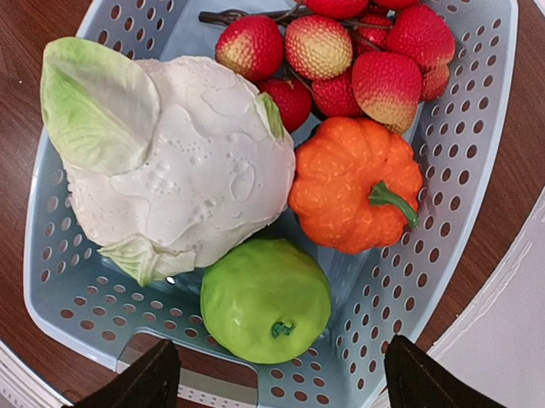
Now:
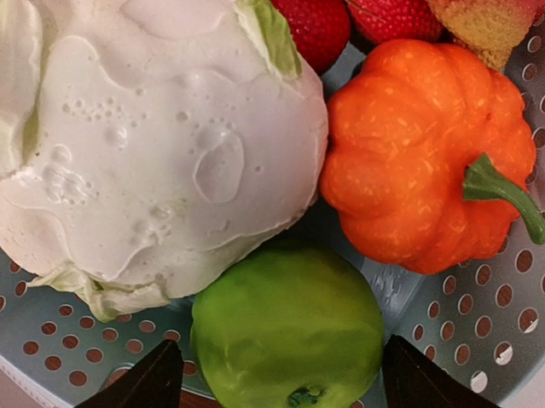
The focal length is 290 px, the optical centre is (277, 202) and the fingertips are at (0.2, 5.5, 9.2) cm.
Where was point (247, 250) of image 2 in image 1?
[244, 237]
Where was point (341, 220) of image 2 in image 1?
[300, 220]
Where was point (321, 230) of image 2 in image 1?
[288, 234]
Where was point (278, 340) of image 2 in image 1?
[267, 286]
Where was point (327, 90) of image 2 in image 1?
[296, 146]
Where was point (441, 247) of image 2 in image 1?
[358, 232]
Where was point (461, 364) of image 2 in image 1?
[385, 320]
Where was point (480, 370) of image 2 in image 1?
[397, 319]
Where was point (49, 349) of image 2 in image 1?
[82, 315]
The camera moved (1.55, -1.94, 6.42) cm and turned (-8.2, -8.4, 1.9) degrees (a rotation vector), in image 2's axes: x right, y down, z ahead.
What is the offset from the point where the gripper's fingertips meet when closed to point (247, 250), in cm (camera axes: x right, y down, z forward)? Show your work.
Same point in image 1: (244, 237)
Lens distortion: small
With the camera's turn undone = (244, 237) rotated by (8.2, 8.4, -1.9) degrees = (287, 196)
Shift in y = 196 − 250 = -54 px
Pixels from centre = 196 − 202 = -6 px
Depth = (focal length × move down − pixels from centre × move ahead) / shift = (290 × (-1.94) − (-6) × 6.42) / (-54) = (-562.6 − (-38.52)) / (-54) = -524.08 / (-54) = 9.7 cm
Right of the camera = (x − centre x) × depth / focal length = (247 − 277) × 9.7 / 290 = -1.0 cm
Down from the camera = (y − centre y) × depth / focal length = (250 − 202) × 9.7 / 290 = 1.6 cm
Offset = (right, down, depth) − fingertips = (-1.0, 1.6, 9.7) − (0.2, 5.5, 9.2) = (-1.2, -3.9, 0.5) cm
Between the fingers? no
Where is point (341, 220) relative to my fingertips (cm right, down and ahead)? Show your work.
Same point in image 1: (300, 220)
Lens distortion: small
With the camera's turn undone = (300, 220) rotated by (8.2, 8.4, -1.9) degrees = (344, 177)
Shift in y = 177 − 220 = -43 px
Pixels from centre = 177 − 202 = -25 px
Depth = (focal length × move down − pixels from centre × move ahead) / shift = (290 × (-1.94) − (-25) × 6.42) / (-43) = (-562.6 − (-160.5)) / (-43) = -402.1 / (-43) = 9.4 cm
Right of the camera = (x − centre x) × depth / focal length = (341 − 277) × 9.4 / 290 = 2.1 cm
Down from the camera = (y − centre y) × depth / focal length = (220 − 202) × 9.4 / 290 = 0.6 cm
Offset = (right, down, depth) − fingertips = (2.1, 0.6, 9.4) − (0.2, 5.5, 9.2) = (1.9, -4.9, 0.2) cm
Between the fingers? no
